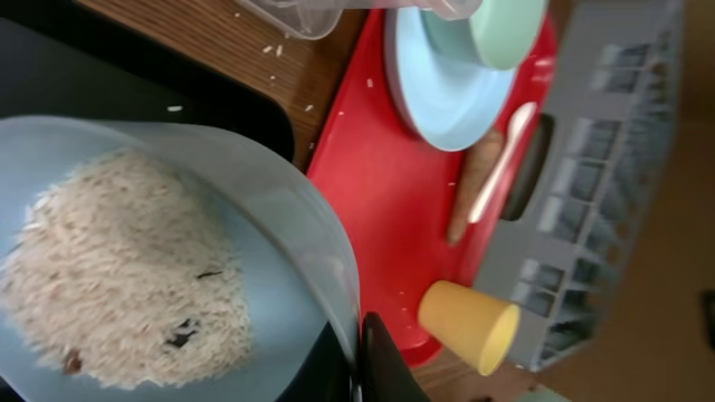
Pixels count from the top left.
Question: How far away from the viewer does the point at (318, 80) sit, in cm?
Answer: 22.7 centimetres.

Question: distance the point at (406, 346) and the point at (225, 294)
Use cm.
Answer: 31.3 centimetres.

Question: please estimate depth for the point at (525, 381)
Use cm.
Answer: 87.0 centimetres.

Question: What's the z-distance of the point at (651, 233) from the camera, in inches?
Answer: 35.5 inches.

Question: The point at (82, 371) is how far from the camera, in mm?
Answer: 108 millimetres.

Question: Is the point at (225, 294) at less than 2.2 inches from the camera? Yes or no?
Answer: No.

